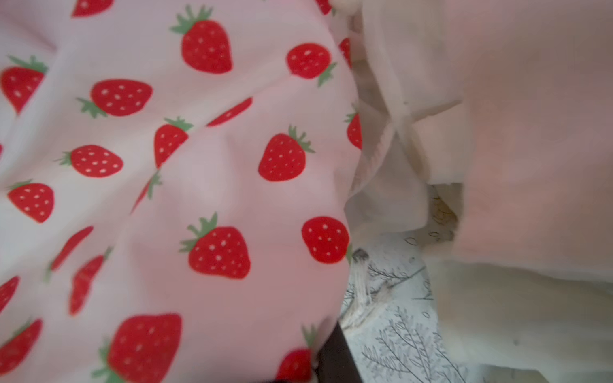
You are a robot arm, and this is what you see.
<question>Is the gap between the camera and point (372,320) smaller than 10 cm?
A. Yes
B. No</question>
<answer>B</answer>
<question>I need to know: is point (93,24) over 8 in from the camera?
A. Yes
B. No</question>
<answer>B</answer>
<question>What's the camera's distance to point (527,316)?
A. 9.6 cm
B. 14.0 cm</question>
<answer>B</answer>
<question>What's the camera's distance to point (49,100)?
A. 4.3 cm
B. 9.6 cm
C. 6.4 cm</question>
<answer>B</answer>
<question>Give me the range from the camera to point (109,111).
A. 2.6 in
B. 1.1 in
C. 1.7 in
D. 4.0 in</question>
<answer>D</answer>
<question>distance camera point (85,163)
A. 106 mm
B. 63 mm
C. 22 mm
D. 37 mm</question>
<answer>A</answer>
